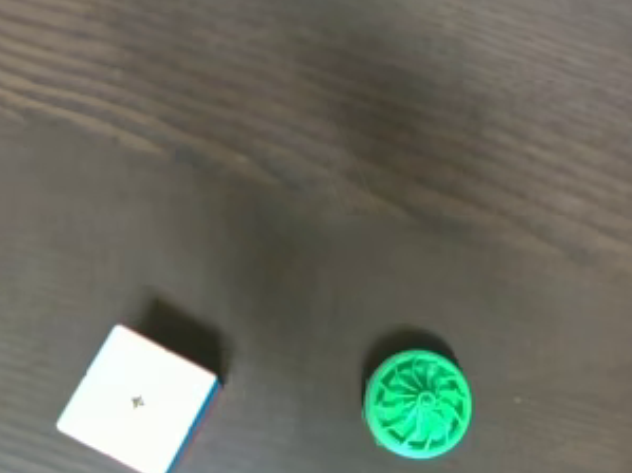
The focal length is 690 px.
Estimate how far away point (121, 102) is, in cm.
36.4
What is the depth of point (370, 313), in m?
0.360
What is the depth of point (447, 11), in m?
0.397
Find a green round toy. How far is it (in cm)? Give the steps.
Pixel: (419, 400)
Opposite edges: (364, 404), (470, 404)
Apparent size = 470 - 364 = 106 px
True size: about 5.1 cm
Depth = focal length * true size / apparent size = 690 * 5.1 / 106 = 33.2 cm
